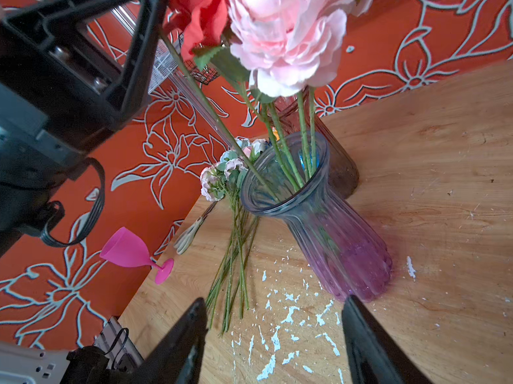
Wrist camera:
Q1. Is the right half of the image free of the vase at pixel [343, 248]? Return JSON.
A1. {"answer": "no"}

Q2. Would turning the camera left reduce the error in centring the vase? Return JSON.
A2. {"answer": "no"}

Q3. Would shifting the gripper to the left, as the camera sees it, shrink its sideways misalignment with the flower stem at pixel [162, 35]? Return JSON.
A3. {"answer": "yes"}

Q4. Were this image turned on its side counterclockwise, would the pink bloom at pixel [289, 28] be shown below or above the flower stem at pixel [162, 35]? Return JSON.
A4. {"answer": "above"}

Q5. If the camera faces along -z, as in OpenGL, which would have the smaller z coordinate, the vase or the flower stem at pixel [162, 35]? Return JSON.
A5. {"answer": "the vase"}

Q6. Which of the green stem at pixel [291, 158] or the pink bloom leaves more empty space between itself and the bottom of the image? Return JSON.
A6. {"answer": "the pink bloom"}

